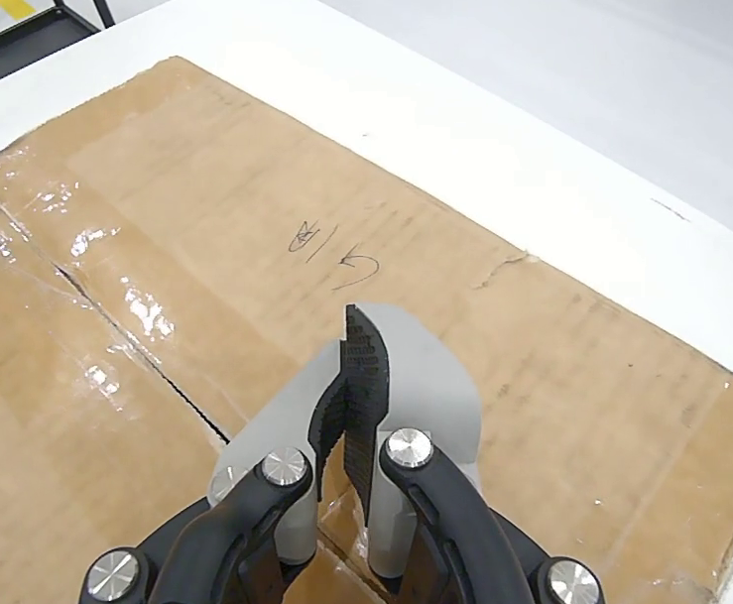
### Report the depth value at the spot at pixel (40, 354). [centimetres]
Approx. 16 cm.

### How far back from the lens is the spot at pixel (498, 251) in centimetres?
Approx. 17 cm.

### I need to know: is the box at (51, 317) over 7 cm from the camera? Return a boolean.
True

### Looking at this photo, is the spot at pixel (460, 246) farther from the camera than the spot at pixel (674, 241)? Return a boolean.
False

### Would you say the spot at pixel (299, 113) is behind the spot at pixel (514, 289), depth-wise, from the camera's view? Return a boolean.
True

